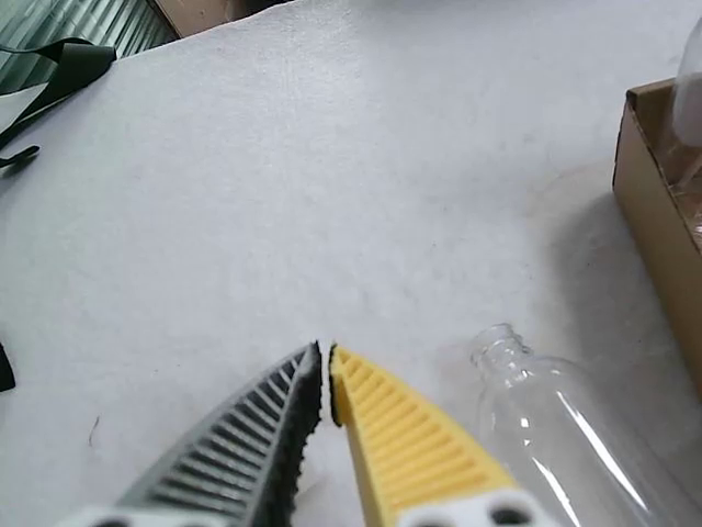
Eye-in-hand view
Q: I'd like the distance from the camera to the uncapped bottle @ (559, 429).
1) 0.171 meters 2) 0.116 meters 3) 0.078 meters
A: 1
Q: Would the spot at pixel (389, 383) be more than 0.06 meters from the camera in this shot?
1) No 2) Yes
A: 2
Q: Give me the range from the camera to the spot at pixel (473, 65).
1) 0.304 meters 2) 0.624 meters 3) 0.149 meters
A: 1
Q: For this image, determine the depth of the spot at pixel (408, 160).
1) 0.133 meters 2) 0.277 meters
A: 2
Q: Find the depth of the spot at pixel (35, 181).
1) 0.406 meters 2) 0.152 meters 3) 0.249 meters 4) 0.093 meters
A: 1
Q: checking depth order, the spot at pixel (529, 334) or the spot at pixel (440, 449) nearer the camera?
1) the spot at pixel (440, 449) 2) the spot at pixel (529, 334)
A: 1
